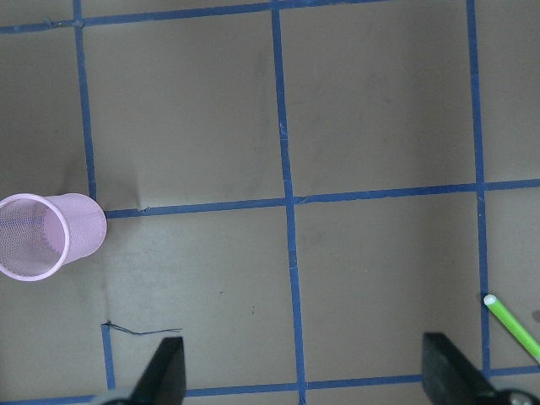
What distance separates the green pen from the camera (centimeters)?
48.3 centimeters.
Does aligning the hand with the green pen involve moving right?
Yes.
